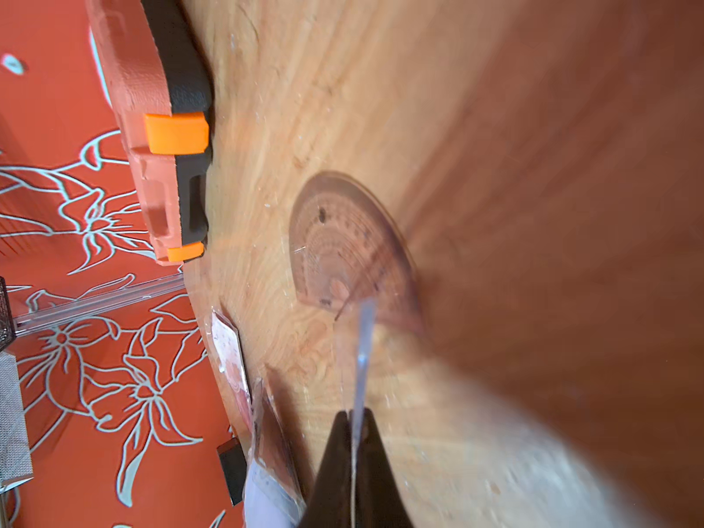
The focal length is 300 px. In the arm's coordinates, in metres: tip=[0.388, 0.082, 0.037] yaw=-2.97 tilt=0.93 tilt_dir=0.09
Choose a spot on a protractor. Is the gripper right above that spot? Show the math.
Protractor: pixel (351, 262)
Where the gripper would land: (413, 388)
Gap right in the image ≈ -0.037 m
Gap up in the image ≈ 0.035 m
Image right, in the arm's axes = (cos(yaw), sin(yaw)) = (cos(-2.97), sin(-2.97)) = (-0.985, -0.171)
Image up, in the arm's axes = (-sin(yaw), cos(yaw)) = (0.171, -0.985)
Move = gap right × image right + gap up × image up = -0.037 × (-0.985, -0.171) + 0.035 × (0.171, -0.985) = (0.042, -0.028) m
New position = tip + move = (0.388, 0.082) + (0.042, -0.028) = (0.430, 0.054) m
Distance to move = √(0.042² + (-0.028)²) = 0.050 m
Lined up (within 0.02 m)? 0.050 ≥ 0.02, so no
